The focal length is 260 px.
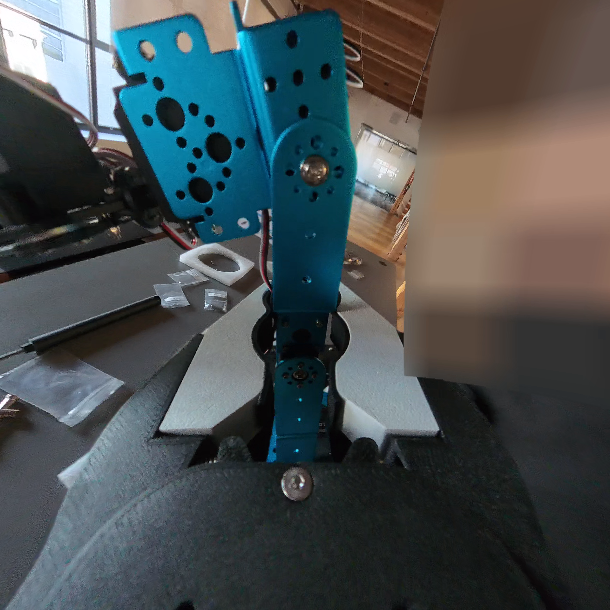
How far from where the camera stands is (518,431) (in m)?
0.280

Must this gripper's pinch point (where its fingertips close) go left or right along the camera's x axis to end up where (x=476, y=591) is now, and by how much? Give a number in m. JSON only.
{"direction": "right", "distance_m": 0.026}

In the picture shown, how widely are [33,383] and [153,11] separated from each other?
472.7 cm

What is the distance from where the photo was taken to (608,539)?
20.1 centimetres

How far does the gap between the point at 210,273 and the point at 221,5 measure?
5442mm

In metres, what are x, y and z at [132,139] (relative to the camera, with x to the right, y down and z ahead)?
(-0.053, -0.051, 0.079)

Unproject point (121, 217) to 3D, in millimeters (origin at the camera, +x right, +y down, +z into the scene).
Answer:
(-106, -51, 149)

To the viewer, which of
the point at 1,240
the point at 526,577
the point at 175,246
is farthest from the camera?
the point at 175,246

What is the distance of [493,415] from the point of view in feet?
1.018

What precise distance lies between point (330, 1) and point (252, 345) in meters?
7.019

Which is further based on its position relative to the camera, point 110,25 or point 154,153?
point 110,25

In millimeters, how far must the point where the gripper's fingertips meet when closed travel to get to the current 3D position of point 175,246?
507

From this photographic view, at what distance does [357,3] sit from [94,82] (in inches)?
170.61

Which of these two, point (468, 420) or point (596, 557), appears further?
point (596, 557)

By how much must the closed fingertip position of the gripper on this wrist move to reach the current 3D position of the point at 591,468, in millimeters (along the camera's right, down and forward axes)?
(249, 155, 69)

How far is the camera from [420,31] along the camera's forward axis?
4170 millimetres

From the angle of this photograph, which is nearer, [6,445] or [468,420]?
[468,420]

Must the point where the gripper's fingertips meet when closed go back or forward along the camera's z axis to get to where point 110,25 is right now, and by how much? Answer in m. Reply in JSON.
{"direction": "forward", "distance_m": 2.607}

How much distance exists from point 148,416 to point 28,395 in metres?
0.299

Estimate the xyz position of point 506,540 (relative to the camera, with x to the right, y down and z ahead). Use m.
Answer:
(0.036, 0.042, 0.046)

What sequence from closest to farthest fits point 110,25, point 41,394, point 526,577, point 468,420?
point 526,577 < point 468,420 < point 41,394 < point 110,25

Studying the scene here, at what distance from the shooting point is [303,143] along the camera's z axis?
0.071 m

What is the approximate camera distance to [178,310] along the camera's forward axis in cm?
41.6

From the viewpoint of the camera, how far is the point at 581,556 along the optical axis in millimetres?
210

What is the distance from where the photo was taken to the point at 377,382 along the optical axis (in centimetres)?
7.5

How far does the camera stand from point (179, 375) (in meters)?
0.078

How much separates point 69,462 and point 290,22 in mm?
334
